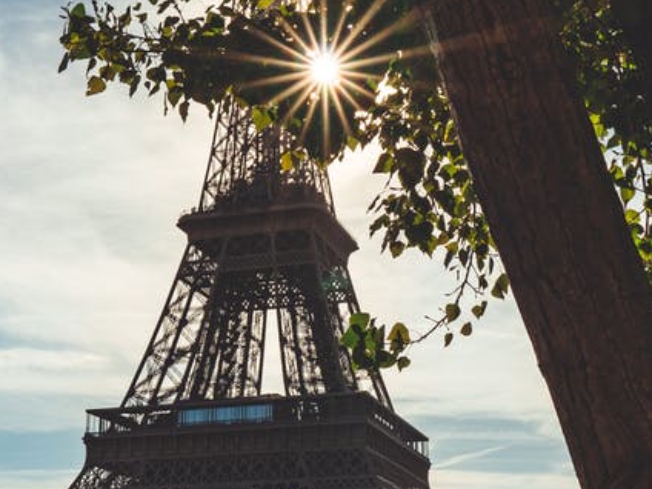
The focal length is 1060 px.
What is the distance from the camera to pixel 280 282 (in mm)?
56569

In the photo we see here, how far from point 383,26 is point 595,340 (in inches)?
131

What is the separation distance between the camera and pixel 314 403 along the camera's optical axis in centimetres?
4997

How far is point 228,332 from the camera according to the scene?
57.7 m

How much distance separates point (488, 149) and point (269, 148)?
55.0 metres

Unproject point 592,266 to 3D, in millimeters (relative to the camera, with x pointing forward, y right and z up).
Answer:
(3096, 774, -63)

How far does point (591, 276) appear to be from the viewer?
309 cm

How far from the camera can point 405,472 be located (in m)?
53.7

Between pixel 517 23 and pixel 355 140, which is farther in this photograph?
pixel 355 140

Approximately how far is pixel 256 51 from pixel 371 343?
6.13 feet

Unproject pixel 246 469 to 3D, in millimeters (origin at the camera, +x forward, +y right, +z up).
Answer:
(49055, -3599, -10192)

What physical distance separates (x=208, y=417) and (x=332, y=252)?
39.6 feet

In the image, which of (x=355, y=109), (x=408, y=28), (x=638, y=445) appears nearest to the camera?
(x=638, y=445)

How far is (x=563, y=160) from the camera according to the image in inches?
125

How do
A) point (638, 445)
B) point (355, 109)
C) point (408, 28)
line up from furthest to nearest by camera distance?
point (355, 109) → point (408, 28) → point (638, 445)

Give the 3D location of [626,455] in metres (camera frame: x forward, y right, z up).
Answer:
(3.01, 0.84, -0.59)

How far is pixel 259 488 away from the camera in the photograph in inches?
1887

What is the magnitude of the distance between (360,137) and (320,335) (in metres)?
47.0

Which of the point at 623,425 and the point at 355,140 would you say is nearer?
the point at 623,425

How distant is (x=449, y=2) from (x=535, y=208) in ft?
2.39

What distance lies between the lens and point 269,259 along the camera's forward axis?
178 ft

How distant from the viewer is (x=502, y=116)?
3.26 m

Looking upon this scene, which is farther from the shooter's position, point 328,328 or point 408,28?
point 328,328
